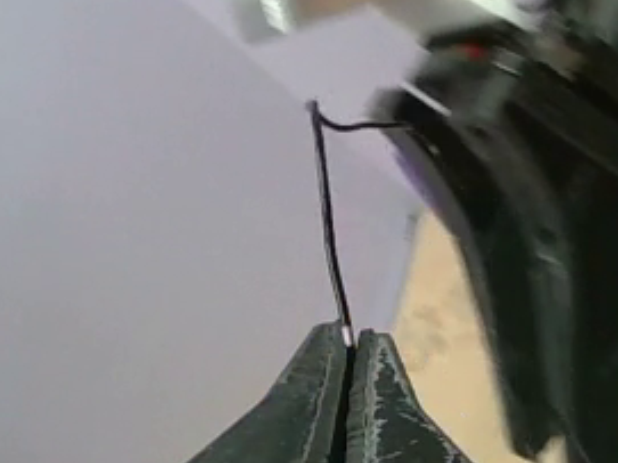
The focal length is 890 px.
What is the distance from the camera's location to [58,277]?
791 mm

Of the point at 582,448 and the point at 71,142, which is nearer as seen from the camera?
the point at 582,448

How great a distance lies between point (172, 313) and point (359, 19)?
358 mm

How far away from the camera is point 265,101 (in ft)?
3.320

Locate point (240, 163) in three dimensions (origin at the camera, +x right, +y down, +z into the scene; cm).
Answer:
(-7.1, -7.3, 95.8)

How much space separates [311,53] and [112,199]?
0.285 meters

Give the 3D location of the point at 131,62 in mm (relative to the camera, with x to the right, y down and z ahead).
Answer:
(-177, -170, 911)

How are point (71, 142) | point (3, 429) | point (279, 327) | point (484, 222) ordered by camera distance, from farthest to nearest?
point (279, 327)
point (71, 142)
point (3, 429)
point (484, 222)

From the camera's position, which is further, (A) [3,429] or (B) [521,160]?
(A) [3,429]

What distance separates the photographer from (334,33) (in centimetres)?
95.5

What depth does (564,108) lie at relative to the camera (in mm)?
204

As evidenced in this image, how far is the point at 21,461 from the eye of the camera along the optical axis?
723 millimetres

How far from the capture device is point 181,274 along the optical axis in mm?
868

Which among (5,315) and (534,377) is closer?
(534,377)

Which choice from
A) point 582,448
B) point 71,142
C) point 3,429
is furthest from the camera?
point 71,142

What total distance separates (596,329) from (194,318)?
0.662m

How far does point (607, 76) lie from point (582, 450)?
0.327 feet

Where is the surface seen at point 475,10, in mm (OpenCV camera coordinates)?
(42, -55, 218)

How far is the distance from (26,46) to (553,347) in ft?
2.367

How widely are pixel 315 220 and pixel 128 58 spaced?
0.263 meters

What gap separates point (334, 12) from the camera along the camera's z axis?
0.215 metres

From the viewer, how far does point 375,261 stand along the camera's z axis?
1.036 meters

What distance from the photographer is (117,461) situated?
76.9 cm
